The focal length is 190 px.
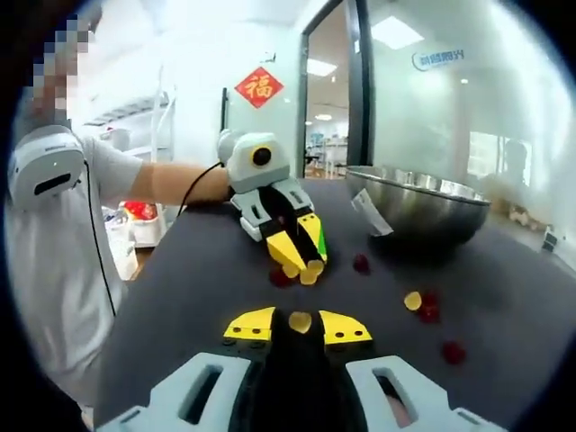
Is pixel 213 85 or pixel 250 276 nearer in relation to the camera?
pixel 250 276

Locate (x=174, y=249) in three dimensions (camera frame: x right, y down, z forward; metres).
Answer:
(-0.145, 0.034, 0.190)

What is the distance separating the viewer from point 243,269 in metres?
0.170

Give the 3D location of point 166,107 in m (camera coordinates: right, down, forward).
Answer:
(-1.326, -1.152, 1.334)

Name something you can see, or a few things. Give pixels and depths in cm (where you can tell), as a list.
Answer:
- person [55, 233]
- bowl [413, 208]: 14.5 cm
- yellow candy [301, 320]: 11.3 cm

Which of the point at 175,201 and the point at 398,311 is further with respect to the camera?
the point at 175,201

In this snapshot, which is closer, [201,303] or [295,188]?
[201,303]

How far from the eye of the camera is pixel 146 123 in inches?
50.33

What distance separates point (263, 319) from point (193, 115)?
2.002 m

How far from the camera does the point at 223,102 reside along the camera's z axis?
141.3 centimetres

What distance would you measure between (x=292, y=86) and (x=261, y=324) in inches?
75.87

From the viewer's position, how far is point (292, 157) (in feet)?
5.721

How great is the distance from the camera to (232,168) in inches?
8.14

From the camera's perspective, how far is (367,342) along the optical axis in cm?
6.8

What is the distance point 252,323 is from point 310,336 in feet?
0.128

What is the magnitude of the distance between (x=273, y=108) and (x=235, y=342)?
6.062ft

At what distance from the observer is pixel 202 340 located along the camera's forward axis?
0.091m

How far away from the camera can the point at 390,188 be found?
15.5 centimetres
